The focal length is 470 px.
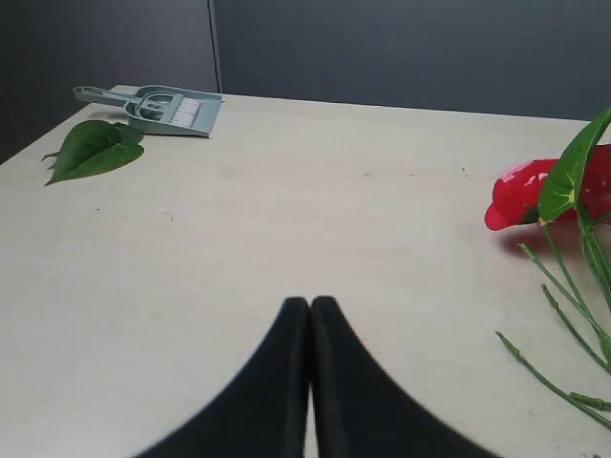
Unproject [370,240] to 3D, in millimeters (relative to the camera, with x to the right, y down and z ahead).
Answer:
(59, 29, 412)

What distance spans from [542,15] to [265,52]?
0.487 meters

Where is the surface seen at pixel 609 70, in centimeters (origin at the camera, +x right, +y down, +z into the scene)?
(51.0, -23.0, 79.2)

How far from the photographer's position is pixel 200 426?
6.5 centimetres

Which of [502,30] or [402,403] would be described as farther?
[502,30]

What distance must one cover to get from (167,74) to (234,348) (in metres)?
0.805

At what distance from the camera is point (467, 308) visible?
1.139ft

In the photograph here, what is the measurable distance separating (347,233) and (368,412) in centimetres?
35.3

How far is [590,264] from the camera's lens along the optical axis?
0.288m

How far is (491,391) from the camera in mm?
291

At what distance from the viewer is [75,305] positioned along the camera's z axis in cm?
34.4

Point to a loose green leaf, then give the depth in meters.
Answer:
(94, 150), 0.515 meters

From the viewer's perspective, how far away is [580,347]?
1.045ft

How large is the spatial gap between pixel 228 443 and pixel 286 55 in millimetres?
916

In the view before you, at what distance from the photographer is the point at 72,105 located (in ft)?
3.353

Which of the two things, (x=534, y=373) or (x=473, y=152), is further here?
(x=473, y=152)

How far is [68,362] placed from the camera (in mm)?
304

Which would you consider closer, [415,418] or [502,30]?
[415,418]
